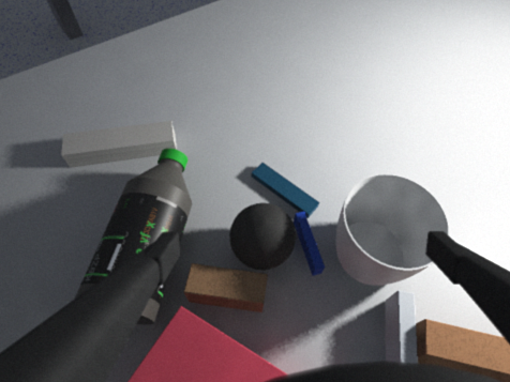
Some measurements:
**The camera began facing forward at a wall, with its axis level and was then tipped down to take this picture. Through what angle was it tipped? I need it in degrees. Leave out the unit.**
59

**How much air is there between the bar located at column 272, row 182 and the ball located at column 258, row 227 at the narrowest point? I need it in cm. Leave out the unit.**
3.3

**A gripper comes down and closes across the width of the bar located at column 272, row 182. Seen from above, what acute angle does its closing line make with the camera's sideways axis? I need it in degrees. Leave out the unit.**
51

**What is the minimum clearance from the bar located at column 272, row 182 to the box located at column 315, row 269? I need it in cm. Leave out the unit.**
0.6

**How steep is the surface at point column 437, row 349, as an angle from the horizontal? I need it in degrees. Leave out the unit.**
0

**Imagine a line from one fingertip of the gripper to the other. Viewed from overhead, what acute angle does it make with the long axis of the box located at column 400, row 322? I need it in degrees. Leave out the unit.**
81

